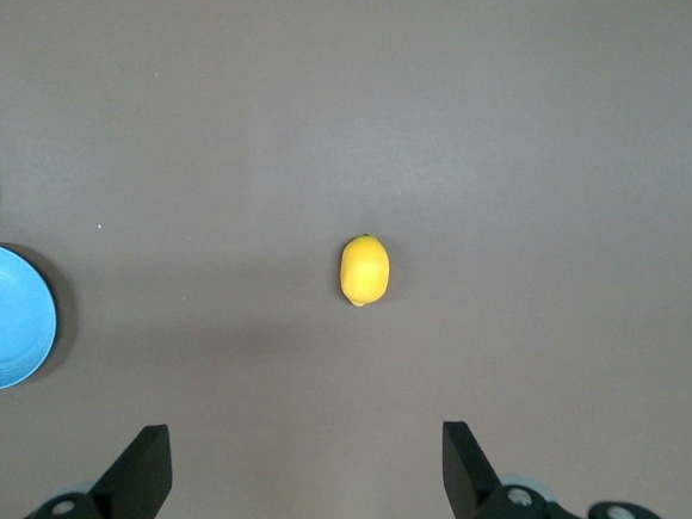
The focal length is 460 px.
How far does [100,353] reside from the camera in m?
0.623

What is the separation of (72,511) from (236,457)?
1.969ft

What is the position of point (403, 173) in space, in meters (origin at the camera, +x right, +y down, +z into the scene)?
(0.076, -0.113, 0.608)

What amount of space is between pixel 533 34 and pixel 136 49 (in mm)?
506

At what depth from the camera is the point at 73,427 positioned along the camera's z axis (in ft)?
2.079

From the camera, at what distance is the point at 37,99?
0.580m

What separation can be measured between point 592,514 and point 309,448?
601 millimetres

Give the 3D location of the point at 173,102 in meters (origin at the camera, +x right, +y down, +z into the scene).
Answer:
(-0.221, -0.202, 0.586)

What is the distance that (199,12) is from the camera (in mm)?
574

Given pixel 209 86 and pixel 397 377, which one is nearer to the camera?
pixel 209 86

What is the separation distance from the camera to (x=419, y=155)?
23.86 inches

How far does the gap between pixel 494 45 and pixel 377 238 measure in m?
0.287

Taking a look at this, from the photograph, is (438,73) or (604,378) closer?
(438,73)

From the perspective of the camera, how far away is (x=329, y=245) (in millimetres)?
616

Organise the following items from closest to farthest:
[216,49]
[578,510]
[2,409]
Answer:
[216,49] → [2,409] → [578,510]

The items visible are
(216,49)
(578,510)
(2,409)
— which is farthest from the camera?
(578,510)

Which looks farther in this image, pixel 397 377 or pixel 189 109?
pixel 397 377

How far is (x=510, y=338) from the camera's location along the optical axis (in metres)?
0.641

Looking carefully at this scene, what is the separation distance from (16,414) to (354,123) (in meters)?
0.615

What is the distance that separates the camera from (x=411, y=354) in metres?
0.639

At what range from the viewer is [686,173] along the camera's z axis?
24.47 inches

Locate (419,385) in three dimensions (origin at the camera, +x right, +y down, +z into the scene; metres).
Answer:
(0.102, 0.177, 0.645)

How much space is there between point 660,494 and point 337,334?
1.754ft
